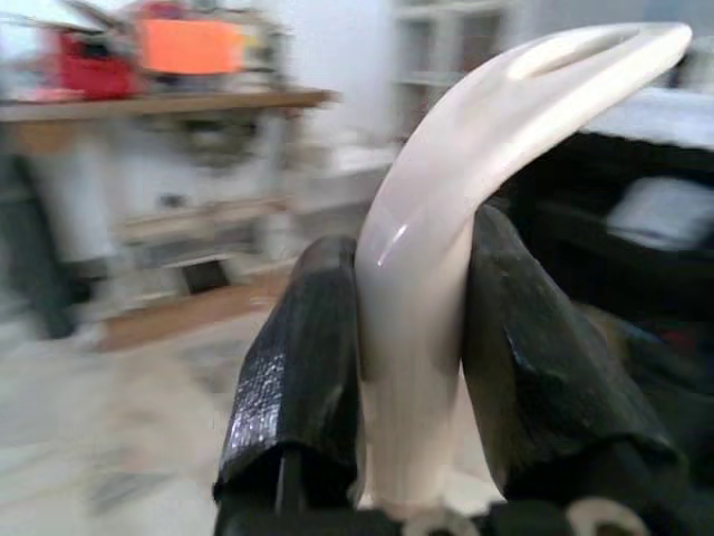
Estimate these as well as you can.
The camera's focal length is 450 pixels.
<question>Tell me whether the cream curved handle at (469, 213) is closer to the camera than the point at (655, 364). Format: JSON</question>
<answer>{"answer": true}</answer>
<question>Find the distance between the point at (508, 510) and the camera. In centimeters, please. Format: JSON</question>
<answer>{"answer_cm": 10.3}</answer>
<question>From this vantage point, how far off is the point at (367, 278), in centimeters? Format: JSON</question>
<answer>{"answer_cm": 7.5}</answer>
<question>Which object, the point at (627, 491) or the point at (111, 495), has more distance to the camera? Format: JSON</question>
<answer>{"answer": "point at (111, 495)"}</answer>
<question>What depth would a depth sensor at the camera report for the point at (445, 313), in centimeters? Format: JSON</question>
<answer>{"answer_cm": 7.3}</answer>
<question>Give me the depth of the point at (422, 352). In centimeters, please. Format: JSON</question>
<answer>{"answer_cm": 7.6}</answer>
